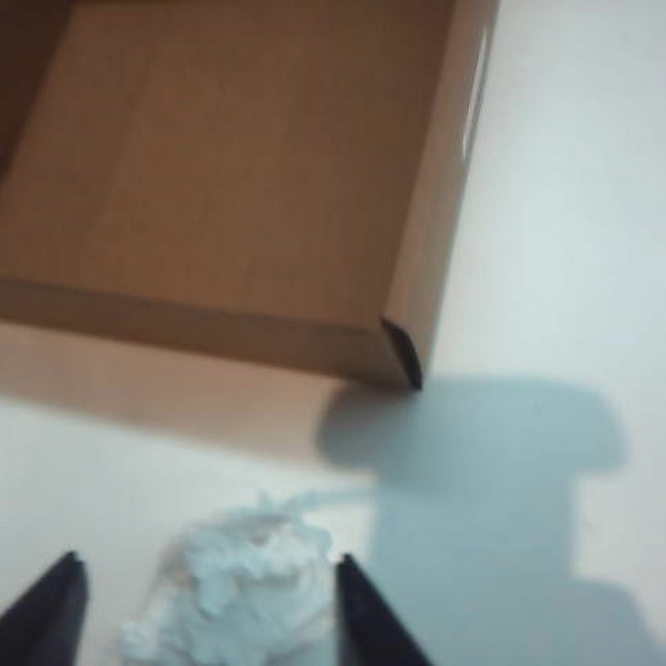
how far r the fingers from the shallow brown cardboard paper box near (218,176)
Answer in millimetres. Roughly is fine. Answer: Approx. 179 mm
